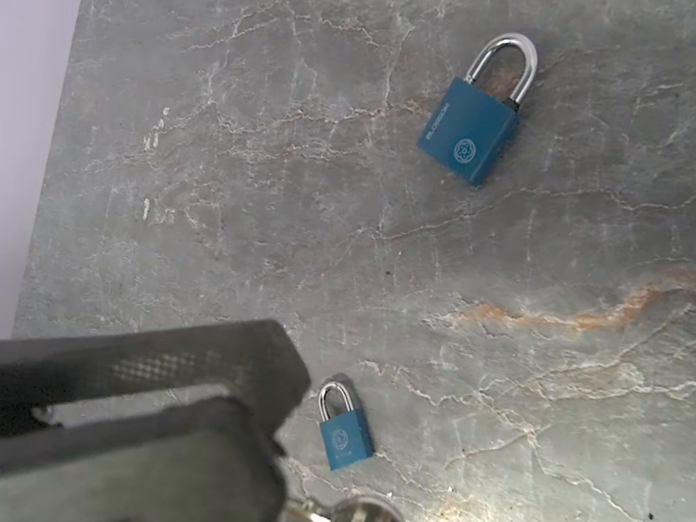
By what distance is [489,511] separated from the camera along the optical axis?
0.716 feet

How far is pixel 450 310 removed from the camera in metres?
0.245

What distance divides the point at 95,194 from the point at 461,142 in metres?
0.336

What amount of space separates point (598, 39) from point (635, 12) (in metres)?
0.016

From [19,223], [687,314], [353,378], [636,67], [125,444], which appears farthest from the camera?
[19,223]

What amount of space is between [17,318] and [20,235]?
0.310 ft

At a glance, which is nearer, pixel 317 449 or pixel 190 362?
pixel 190 362

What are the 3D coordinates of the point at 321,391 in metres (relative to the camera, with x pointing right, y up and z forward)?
(-0.013, -0.068, 0.276)

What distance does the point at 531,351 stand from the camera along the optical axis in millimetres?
219

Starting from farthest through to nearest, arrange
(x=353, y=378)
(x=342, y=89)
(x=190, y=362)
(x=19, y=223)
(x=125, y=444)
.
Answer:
(x=19, y=223)
(x=342, y=89)
(x=353, y=378)
(x=190, y=362)
(x=125, y=444)

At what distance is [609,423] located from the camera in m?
0.196

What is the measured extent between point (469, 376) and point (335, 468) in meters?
0.086

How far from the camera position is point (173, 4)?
41.3 centimetres

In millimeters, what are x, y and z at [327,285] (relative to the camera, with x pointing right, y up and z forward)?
(-10, -14, 292)

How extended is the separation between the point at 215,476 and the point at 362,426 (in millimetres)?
205

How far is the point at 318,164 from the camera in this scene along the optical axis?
1.008ft

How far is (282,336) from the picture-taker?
10.2cm

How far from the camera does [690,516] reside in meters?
0.175

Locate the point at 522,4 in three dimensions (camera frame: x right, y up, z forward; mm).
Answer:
(83, 111, 246)

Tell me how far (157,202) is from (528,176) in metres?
0.275

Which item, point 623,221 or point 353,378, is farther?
point 353,378

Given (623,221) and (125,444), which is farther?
(623,221)

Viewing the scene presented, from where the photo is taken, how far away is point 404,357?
10.06 inches
